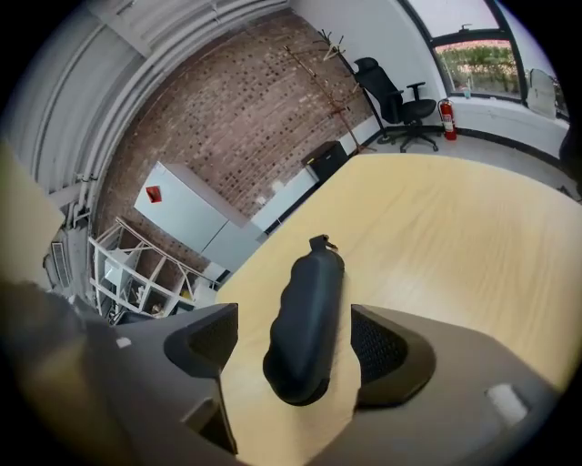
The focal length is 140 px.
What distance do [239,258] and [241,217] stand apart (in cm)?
51.6

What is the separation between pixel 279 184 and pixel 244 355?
1868 millimetres

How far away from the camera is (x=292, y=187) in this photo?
6.159ft

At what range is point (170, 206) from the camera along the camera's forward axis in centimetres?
99.2

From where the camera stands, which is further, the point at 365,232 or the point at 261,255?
the point at 261,255

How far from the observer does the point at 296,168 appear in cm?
176.6

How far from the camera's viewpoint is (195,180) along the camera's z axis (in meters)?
1.23

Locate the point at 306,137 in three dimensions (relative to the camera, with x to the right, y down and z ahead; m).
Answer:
(0.200, -1.309, 1.591)

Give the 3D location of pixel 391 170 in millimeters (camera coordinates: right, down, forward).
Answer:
(206, -137, 232)

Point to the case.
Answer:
(305, 319)

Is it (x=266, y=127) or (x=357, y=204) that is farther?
(x=266, y=127)

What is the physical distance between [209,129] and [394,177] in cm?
190.3

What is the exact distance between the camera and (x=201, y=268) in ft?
6.76

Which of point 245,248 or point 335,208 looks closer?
point 335,208

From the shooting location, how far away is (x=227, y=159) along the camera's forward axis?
146.3cm

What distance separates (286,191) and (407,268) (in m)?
1.89

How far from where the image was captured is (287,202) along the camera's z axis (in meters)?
1.96

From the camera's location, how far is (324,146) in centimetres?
141.9
